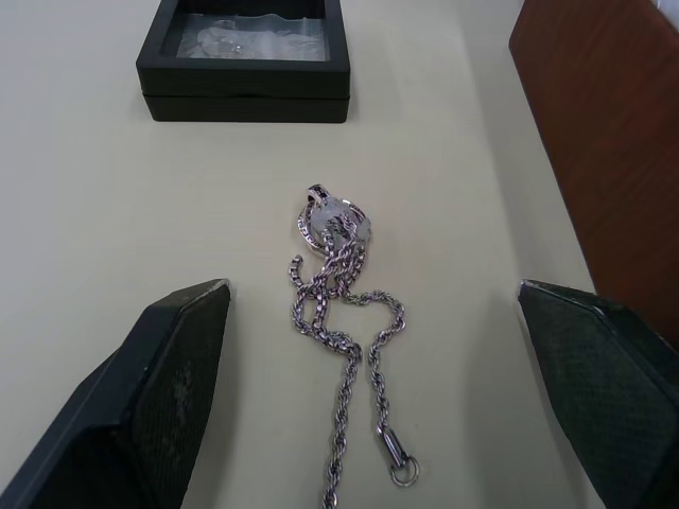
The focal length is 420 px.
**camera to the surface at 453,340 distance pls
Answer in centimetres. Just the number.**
9.9

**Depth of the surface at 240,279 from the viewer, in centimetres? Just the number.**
10.4

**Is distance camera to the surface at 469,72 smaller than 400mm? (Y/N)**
Y

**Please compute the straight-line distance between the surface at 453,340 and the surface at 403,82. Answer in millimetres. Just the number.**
109

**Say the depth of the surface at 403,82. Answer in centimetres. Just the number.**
16.4

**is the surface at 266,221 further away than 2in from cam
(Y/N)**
Y

